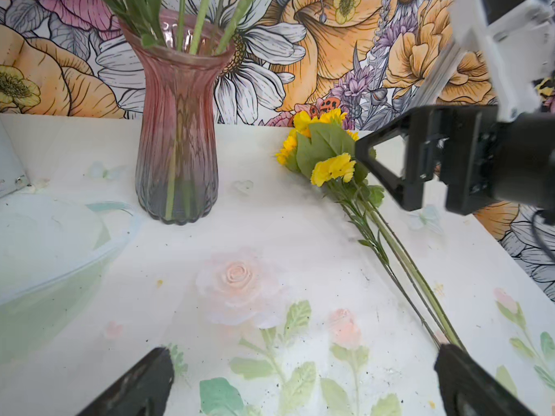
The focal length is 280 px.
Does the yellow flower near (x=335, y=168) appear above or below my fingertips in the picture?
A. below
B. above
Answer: B. above
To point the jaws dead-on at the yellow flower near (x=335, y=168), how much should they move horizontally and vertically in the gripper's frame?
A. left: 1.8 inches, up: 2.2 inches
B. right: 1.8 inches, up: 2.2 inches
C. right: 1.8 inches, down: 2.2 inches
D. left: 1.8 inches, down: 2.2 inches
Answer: C. right: 1.8 inches, down: 2.2 inches
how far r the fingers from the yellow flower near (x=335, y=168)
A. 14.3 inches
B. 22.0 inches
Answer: A. 14.3 inches
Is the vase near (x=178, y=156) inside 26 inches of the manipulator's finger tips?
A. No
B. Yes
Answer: B. Yes
